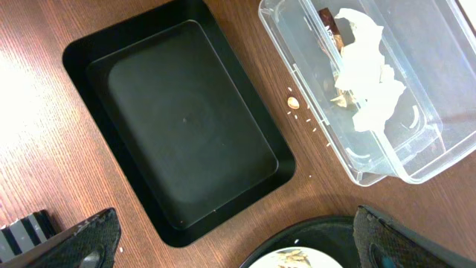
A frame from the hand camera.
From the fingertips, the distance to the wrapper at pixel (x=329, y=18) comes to 14 inches.
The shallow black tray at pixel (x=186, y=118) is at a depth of 13 inches.
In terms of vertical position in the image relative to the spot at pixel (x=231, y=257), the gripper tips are further up.
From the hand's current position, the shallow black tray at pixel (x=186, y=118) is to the left.
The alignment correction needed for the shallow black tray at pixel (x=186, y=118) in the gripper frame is 3 inches left and 2 inches down.
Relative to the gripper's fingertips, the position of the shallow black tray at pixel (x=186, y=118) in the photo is higher.
